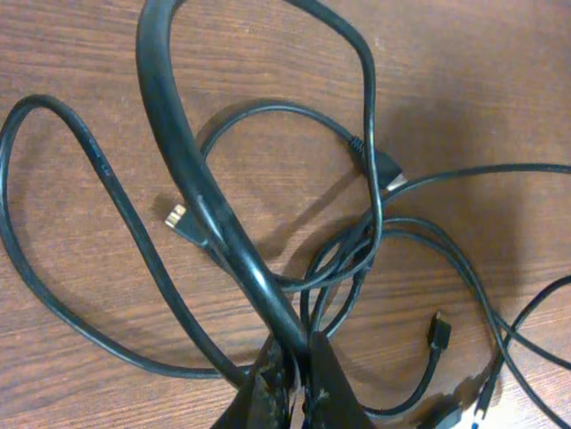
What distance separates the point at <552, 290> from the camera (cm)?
34.5 cm

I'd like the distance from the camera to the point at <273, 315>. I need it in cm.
8.0 cm

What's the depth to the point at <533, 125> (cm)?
37.7 cm

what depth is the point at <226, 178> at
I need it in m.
0.246 m

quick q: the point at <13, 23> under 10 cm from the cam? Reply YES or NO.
NO

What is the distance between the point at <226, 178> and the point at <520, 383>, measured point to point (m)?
0.289 m

